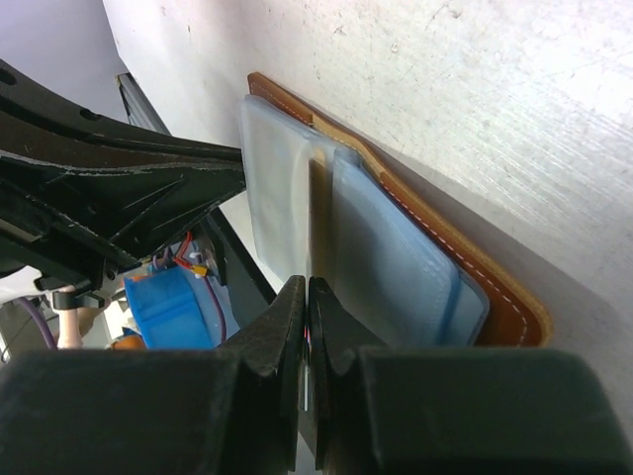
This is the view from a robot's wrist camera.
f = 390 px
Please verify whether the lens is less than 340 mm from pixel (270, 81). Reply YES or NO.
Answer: YES
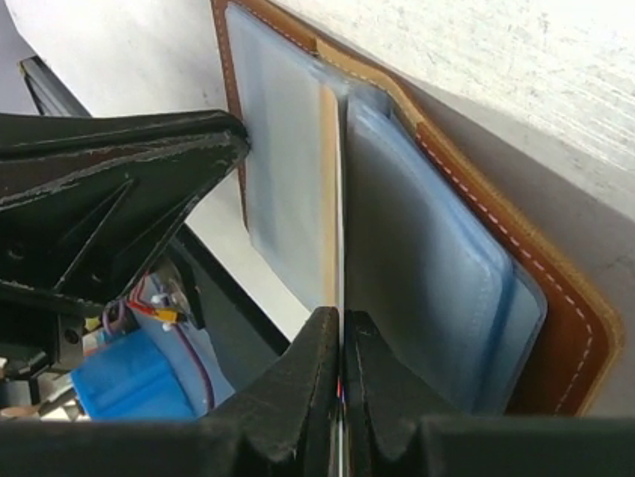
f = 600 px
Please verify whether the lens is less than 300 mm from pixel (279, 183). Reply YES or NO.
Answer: YES
